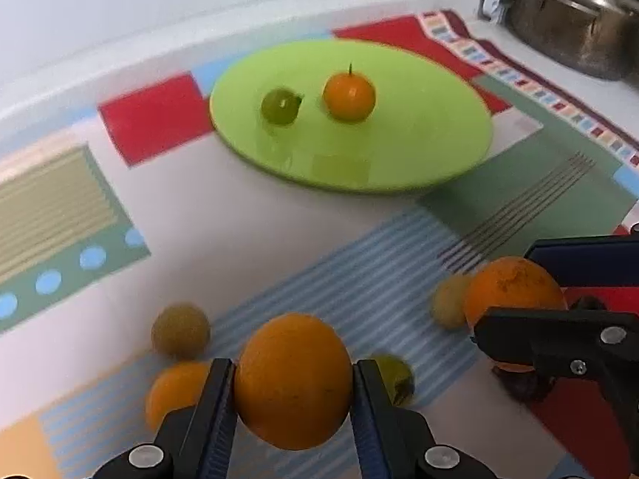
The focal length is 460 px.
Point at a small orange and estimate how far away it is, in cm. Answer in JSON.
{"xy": [292, 384], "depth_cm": 10.2}
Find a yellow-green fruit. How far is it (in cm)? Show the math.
Position in the image: (181, 330)
Edge pixels: (151, 331), (210, 331)
Size in the image = 210 - 151 = 59 px
Physical size: about 2.7 cm
Distance from the camera = focal length * physical size / size in the image = 460 * 2.7 / 59 = 21.1 cm
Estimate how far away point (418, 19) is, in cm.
45.6
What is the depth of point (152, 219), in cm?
26.8
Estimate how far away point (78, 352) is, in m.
0.208
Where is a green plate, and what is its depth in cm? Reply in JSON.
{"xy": [428, 130], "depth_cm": 32.5}
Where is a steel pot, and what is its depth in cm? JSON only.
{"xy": [566, 20], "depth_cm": 41.5}
